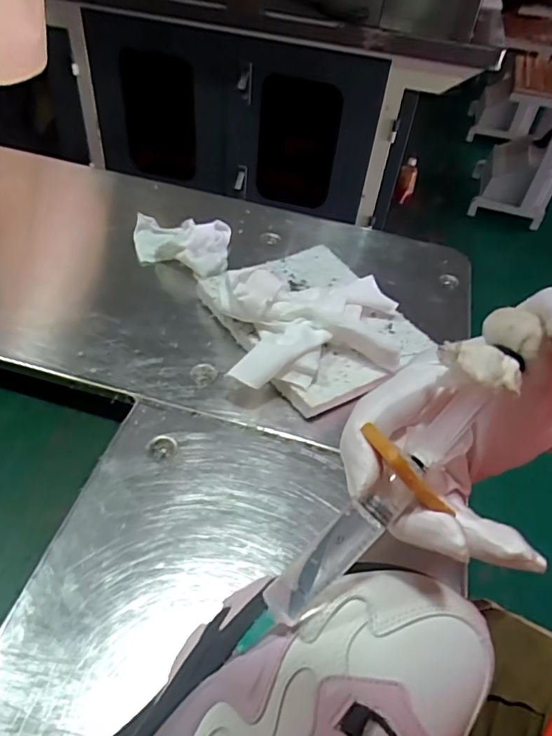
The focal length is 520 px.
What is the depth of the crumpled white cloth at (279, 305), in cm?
44.3
